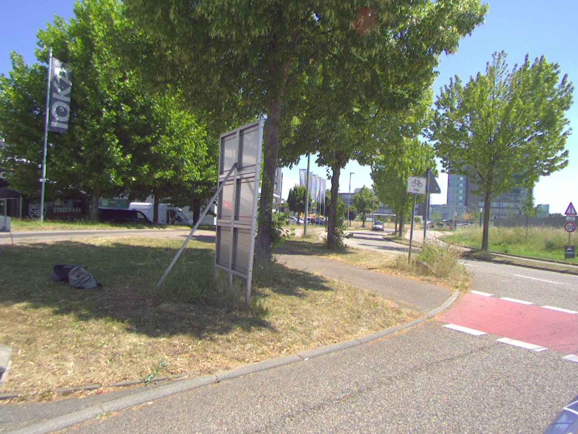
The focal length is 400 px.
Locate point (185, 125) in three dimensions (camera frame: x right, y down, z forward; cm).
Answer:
(-480, -408, 1811)

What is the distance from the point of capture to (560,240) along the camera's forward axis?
92.5 feet

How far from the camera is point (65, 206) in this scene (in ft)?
64.9

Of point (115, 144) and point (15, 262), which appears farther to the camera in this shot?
point (115, 144)

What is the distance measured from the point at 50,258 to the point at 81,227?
7298 millimetres

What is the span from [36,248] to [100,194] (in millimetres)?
12730

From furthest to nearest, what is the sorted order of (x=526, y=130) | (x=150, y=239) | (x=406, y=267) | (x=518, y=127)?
(x=518, y=127), (x=526, y=130), (x=150, y=239), (x=406, y=267)

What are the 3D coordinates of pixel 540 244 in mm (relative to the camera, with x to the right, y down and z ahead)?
(17640, 1879, 29836)

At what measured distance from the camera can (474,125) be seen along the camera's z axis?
66.8 feet

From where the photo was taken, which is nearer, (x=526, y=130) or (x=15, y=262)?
(x=15, y=262)

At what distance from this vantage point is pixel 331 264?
10708 millimetres

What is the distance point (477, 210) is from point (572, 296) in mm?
64635

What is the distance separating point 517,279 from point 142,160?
48.4ft

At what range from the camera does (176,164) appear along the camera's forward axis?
19.0m

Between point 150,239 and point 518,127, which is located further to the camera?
point 518,127

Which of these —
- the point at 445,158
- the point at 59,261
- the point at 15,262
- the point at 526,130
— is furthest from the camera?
the point at 445,158

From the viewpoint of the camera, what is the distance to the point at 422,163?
33.1 m

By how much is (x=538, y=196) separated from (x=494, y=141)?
49.8 ft

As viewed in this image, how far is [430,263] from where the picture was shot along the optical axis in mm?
10086

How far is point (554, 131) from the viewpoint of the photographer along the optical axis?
62.1ft

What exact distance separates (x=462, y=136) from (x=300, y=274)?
48.5ft

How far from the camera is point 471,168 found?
22.5 metres

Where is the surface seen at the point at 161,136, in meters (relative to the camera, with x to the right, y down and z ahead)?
(-5.78, -3.47, 17.52)
